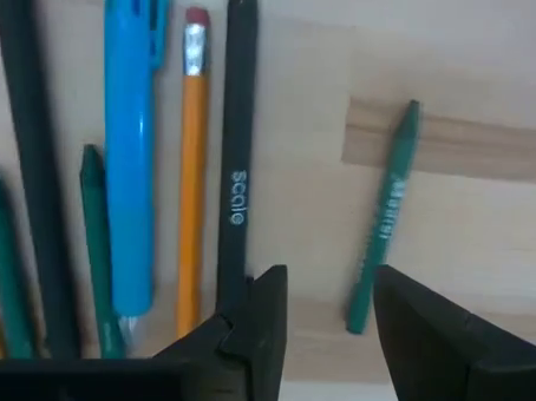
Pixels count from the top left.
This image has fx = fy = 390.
Compute the x-y correction (end-effector frame, no approach) needed to point the gripper at the black pen at (236, 155). (Unit: centimeters) Answer: left 3.0 cm / up 3.0 cm
how far in front of the tool tip is the black pen at (236, 155), along the approach
(Unit: centimeters) Answer: 3.0 cm
